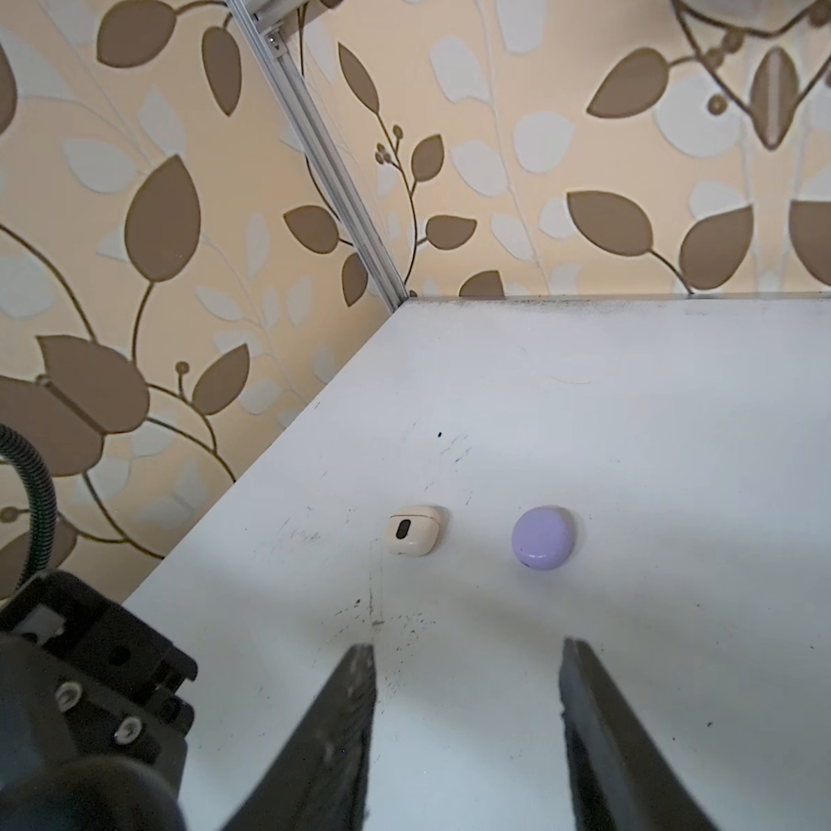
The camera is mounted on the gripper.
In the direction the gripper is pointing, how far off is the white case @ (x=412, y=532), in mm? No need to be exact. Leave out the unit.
267
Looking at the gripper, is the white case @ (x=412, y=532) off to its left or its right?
left
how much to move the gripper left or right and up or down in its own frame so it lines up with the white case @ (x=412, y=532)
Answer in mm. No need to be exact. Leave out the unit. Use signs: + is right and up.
(-46, -200)
